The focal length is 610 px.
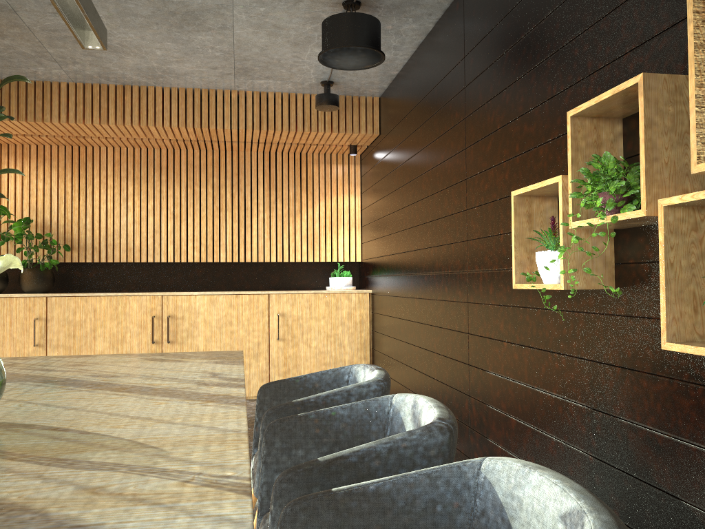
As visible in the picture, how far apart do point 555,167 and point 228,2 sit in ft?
9.49

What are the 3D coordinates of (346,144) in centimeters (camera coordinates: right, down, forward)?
(-7, -149, 764)

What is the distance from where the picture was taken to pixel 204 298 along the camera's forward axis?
711 centimetres

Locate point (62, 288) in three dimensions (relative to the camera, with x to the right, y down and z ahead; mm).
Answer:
(-3599, 295, 7591)

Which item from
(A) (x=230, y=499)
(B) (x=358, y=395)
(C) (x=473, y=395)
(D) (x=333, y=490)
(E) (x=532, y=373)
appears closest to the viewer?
(A) (x=230, y=499)

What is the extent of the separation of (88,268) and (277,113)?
123 inches

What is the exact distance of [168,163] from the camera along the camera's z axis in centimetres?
767

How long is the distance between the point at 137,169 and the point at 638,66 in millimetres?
6414

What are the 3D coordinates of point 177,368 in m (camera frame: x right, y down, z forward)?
(-0.91, 0.54, 3.17)

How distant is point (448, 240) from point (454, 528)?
11.0ft

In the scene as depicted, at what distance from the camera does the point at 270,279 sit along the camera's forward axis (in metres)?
8.06

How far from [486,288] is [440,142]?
1469 mm

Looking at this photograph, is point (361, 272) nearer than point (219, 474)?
No

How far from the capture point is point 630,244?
8.30ft

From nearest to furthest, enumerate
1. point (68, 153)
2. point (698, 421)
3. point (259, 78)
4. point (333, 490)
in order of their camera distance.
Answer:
1. point (333, 490)
2. point (698, 421)
3. point (259, 78)
4. point (68, 153)

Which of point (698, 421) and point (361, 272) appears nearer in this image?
point (698, 421)

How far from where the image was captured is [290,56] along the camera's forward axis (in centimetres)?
573

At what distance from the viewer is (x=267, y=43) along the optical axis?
17.8 feet

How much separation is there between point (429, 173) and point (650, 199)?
3184 mm

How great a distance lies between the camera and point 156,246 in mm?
7615

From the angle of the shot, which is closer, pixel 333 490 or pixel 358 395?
pixel 333 490

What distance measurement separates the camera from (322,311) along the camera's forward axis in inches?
290

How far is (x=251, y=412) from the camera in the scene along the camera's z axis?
644cm
